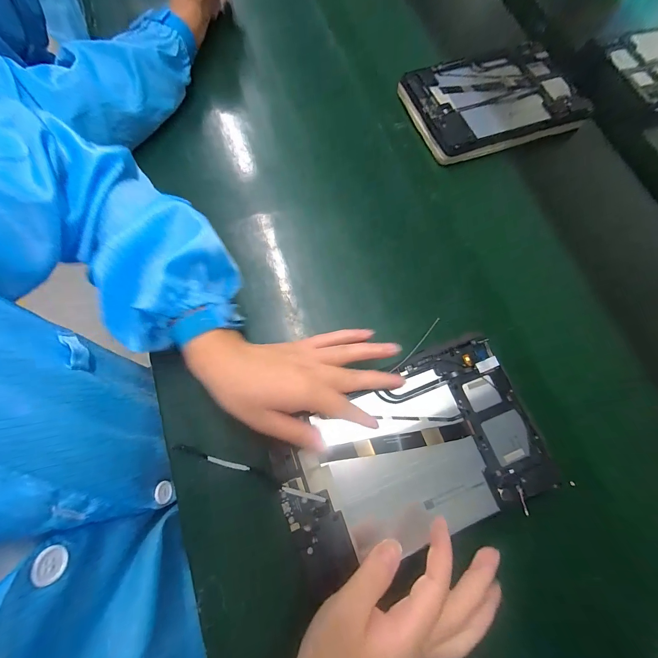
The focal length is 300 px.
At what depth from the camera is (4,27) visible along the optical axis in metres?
0.40

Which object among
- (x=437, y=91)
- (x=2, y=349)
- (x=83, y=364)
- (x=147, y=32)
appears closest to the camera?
(x=2, y=349)

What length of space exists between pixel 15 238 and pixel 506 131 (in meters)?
0.55

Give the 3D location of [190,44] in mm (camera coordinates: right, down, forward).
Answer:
(-186, -383, 409)

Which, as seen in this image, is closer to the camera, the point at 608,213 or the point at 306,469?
the point at 306,469

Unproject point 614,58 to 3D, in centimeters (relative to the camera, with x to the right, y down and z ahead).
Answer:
(44.6, -42.3, 47.6)

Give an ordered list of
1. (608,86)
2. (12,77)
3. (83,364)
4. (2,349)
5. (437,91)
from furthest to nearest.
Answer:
(608,86)
(437,91)
(12,77)
(83,364)
(2,349)

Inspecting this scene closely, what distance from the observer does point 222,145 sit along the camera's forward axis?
0.41m

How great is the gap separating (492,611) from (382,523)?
0.09 m

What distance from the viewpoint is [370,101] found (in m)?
0.43

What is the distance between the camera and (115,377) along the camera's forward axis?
28.2cm

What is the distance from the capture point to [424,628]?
0.19m

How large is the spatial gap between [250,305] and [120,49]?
12.81 inches

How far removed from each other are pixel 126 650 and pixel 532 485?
342 millimetres

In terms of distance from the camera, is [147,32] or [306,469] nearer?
[306,469]

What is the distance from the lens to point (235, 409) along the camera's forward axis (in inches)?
9.38

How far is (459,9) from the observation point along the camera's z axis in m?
0.76

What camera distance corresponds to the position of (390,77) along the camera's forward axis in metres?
0.46

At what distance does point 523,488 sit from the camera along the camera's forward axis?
273mm

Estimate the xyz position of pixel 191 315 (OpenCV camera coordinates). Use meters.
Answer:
(-0.112, -0.011, 0.247)

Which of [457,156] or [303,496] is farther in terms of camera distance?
[457,156]

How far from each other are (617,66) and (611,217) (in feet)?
0.74

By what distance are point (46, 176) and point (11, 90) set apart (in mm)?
185
